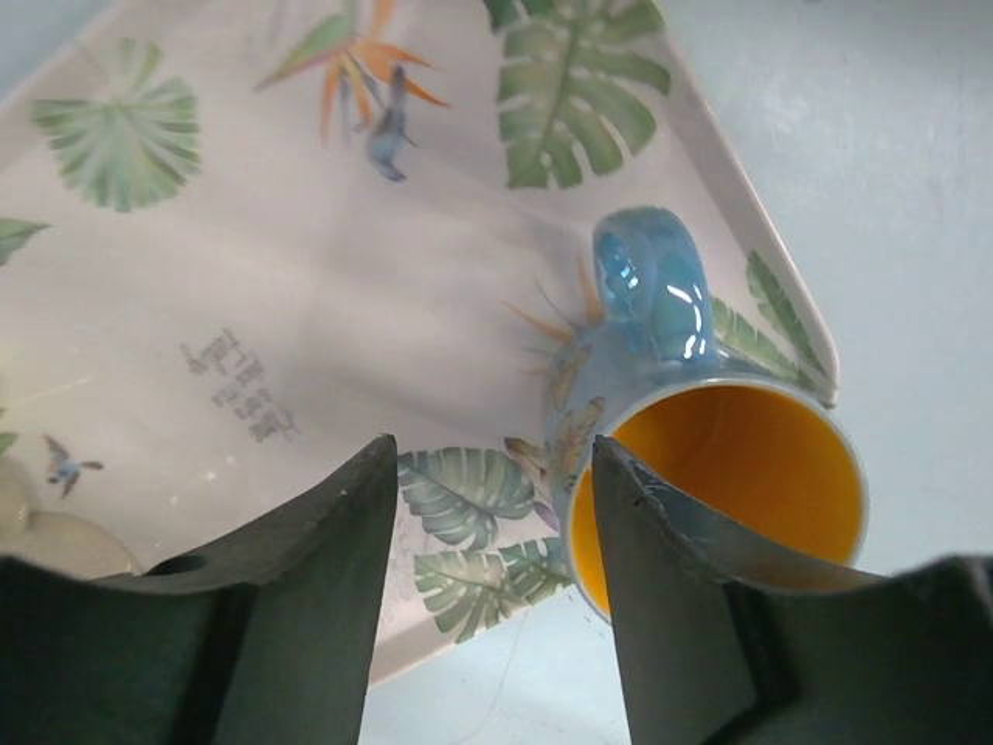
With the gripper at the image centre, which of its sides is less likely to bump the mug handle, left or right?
left
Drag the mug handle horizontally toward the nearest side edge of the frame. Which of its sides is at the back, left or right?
left
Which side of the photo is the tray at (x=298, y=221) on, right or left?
left
